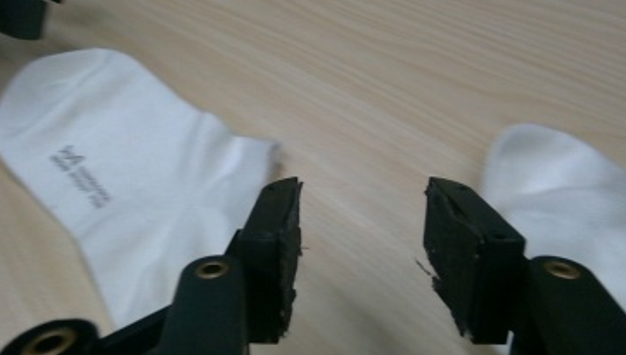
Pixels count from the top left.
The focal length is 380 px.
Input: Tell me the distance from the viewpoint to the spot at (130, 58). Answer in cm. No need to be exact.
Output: Roughly 22 centimeters.
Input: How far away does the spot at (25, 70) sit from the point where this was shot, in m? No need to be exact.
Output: That's 0.23 meters.
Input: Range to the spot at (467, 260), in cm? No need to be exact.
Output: It's roughly 7 centimeters from the lens.
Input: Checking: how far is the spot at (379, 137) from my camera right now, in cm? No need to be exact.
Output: The depth is 18 centimeters.
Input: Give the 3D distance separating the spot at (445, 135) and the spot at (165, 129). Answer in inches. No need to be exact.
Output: About 6 inches, straight-line.
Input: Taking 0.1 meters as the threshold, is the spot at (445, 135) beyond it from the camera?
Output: yes
